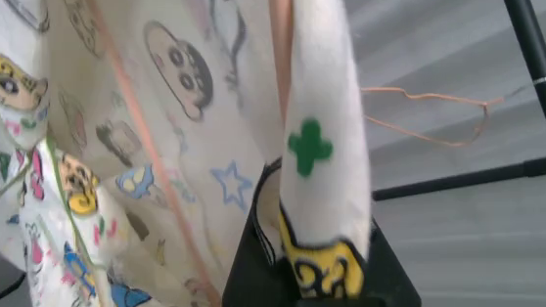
Operator: How far from the camera would you say the spot at (446, 241) is? Roughly is fine. Write numbers in words.
Robot: one hundred seven centimetres
Operator: Please tell me the depth of the spot at (477, 74) as seen from the camera. Roughly is fine. Write numbers in words.
Robot: ninety-one centimetres
Operator: Measure the straight-line distance from the spot at (518, 217) to the spot at (453, 239). Roughly is fine. Write numbers in words.
Robot: twenty centimetres
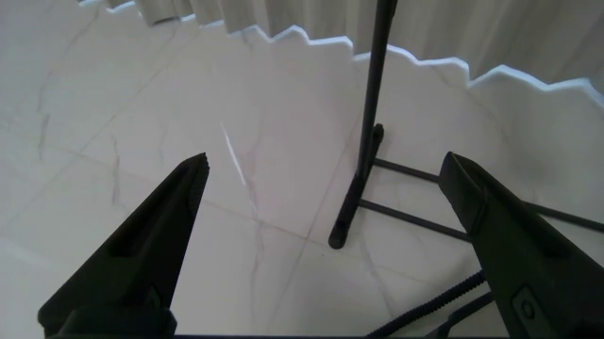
Operator: How far from the camera would you say the spot at (218, 321) is? Roughly is fine. Write numbers in words.
Robot: sixty-nine centimetres
Operator: Please tell me the depth of the spot at (472, 63) as seen from the camera. Roughly is fine. Write numbers in words.
Robot: one hundred three centimetres
Operator: Measure the straight-line distance from the spot at (218, 321) to the spot at (333, 249). Roughly is fine. Write numbers in words.
Robot: thirty-one centimetres
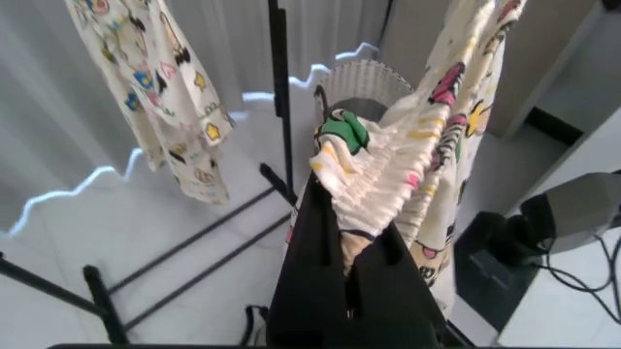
Operator: How far from the camera would you say the spot at (135, 175) is? Roughly is fine. Write numbers in words.
Robot: one hundred twenty-eight centimetres
Operator: Please tell me the depth of the spot at (550, 65) as seen from the camera. Roughly is fine. Write numbers in words.
Robot: one hundred twenty centimetres
Operator: Measure the straight-line distance from the spot at (135, 175) to the spot at (550, 65). Roughly is fine. Write numbers in words.
Robot: one hundred sixty-nine centimetres
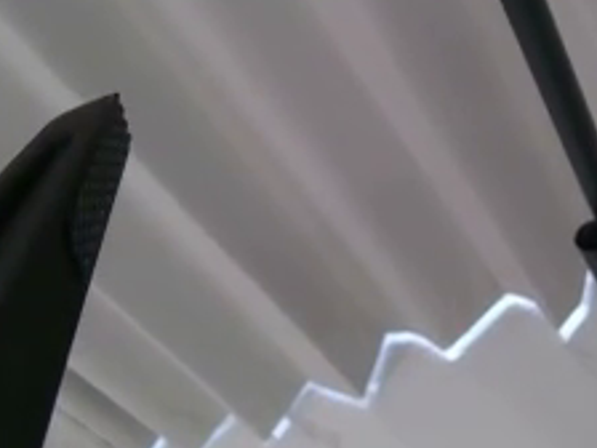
Operator: How far from the camera would you say the spot at (377, 276) is? Roughly is fine. Write numbers in words.
Robot: one hundred thirty-four centimetres
Operator: Please tell me the depth of the spot at (406, 161) as seen from the camera. Roughly is fine. Write numbers in words.
Robot: one hundred twenty centimetres
Operator: Measure the straight-line distance from the spot at (278, 22) to the spot at (377, 276). Roughly is fine. Write numbers in words.
Robot: forty-seven centimetres
